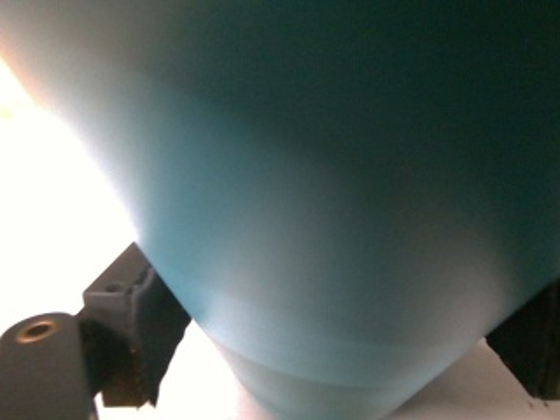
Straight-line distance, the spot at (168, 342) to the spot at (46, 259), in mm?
About 107 mm.
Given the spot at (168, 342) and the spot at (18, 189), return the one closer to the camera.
The spot at (168, 342).
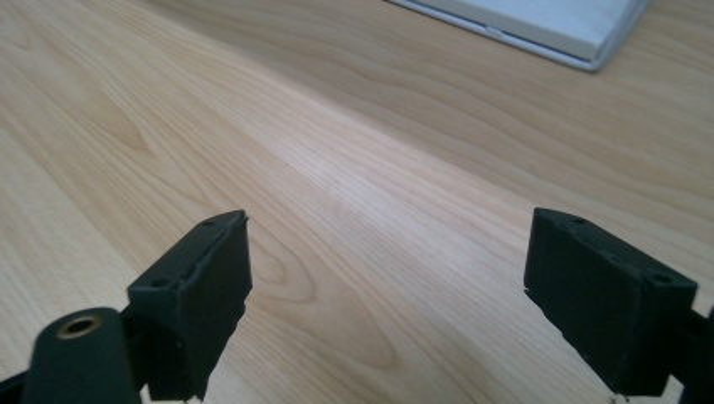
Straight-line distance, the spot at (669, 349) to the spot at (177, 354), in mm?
About 87 mm.
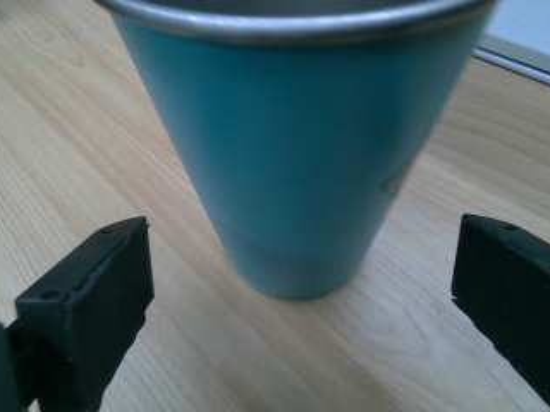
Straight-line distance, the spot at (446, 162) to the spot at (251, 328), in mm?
About 130 mm.
